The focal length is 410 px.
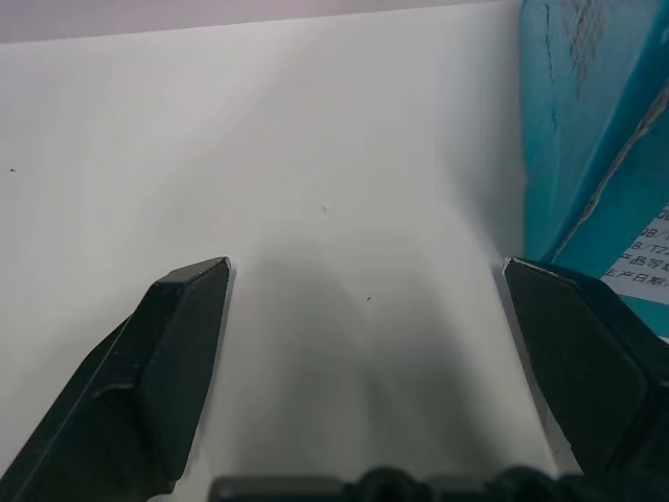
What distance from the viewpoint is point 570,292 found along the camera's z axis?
7.5 cm

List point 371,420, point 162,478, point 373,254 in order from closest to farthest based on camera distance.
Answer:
point 162,478
point 371,420
point 373,254

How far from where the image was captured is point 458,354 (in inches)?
3.75

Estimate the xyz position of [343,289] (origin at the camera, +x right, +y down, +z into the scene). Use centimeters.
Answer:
(0.3, 0.9, 10.6)

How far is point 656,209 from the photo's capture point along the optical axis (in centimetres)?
7.4

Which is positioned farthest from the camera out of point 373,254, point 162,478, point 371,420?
point 373,254

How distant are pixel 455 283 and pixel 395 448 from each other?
4.3 centimetres

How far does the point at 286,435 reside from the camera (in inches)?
3.39

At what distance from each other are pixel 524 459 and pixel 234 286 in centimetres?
7.6

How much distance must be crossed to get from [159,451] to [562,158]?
96mm

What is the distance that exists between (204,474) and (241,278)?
0.046m

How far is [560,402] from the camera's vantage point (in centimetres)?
7.4

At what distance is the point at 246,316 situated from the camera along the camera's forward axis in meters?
0.103

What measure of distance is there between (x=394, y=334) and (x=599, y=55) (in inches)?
2.78

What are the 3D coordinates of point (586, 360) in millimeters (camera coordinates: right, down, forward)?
(43, 18, 69)

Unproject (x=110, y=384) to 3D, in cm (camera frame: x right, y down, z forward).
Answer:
(-3.2, 1.9, 5.8)

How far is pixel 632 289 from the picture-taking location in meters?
0.089

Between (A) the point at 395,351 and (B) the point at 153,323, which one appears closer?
(B) the point at 153,323

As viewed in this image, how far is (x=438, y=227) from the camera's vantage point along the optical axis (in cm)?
11.7

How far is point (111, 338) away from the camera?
68 millimetres

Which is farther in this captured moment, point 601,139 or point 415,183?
point 415,183

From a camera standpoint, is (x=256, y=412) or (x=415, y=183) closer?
(x=256, y=412)

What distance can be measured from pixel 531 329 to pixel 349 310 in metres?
0.041
